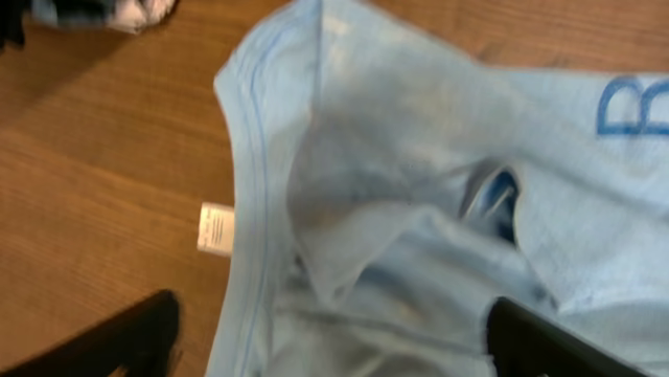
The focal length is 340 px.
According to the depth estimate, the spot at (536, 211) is 15.7 centimeters from the camera.
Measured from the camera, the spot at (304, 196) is 18.3 centimeters away.
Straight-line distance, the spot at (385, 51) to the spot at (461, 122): 5.1 centimeters.
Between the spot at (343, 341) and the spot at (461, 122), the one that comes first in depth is the spot at (461, 122).
